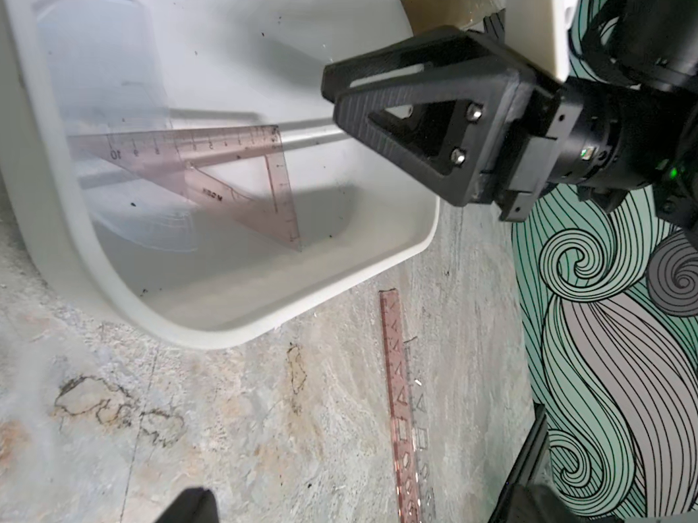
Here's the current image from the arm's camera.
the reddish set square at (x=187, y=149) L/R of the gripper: Left.
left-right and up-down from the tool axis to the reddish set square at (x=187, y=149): 3.4 in left, then 1.4 in up.
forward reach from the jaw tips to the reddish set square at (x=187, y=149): 6.0 in.
